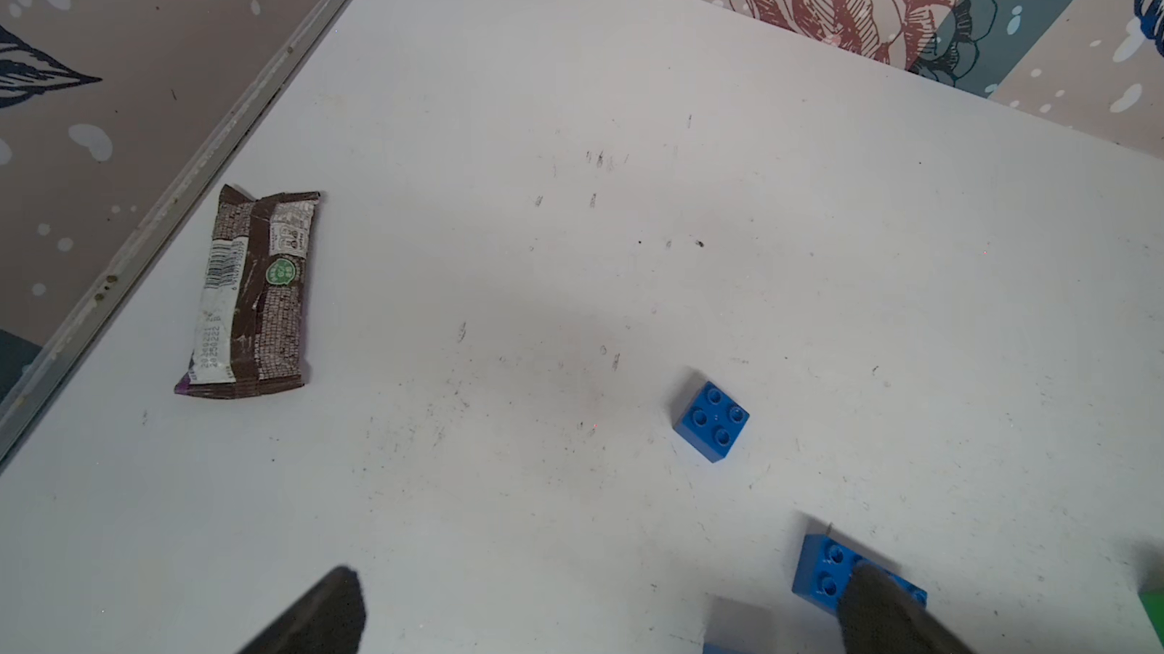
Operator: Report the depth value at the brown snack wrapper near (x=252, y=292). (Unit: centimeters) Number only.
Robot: 28.1
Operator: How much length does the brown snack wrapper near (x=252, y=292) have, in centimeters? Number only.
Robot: 11.5
